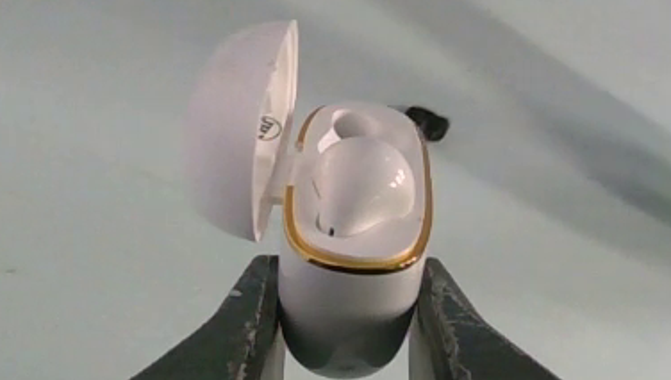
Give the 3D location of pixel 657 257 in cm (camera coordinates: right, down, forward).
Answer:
(20.6, 4.3, 48.3)

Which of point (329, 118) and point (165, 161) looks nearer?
point (329, 118)

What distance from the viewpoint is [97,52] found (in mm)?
387

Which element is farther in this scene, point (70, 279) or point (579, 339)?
point (579, 339)

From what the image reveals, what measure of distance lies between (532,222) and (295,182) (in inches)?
14.19

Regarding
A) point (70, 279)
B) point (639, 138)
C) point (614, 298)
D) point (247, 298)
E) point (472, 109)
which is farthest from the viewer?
point (639, 138)

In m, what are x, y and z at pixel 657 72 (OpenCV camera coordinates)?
(0.258, -0.094, 0.603)

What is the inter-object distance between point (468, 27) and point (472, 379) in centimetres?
46.6

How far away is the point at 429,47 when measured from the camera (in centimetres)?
49.8

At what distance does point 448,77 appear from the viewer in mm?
490

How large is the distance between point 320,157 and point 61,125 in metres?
0.27

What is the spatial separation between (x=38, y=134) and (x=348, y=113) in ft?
0.87

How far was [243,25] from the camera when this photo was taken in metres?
0.44

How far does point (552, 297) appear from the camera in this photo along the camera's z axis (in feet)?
1.40

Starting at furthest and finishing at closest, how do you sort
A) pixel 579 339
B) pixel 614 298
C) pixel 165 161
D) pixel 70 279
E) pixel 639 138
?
pixel 639 138 > pixel 614 298 > pixel 579 339 > pixel 165 161 > pixel 70 279

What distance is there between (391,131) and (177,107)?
11.20 inches

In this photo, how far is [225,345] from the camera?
9.9 centimetres

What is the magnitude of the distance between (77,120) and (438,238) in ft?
0.63

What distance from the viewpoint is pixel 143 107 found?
38.1 cm

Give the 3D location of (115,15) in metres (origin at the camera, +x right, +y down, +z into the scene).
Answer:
(-0.115, -0.092, 0.404)

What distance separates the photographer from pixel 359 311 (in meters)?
0.11

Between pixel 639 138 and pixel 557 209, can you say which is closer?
pixel 557 209

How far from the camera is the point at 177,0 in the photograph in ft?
1.40
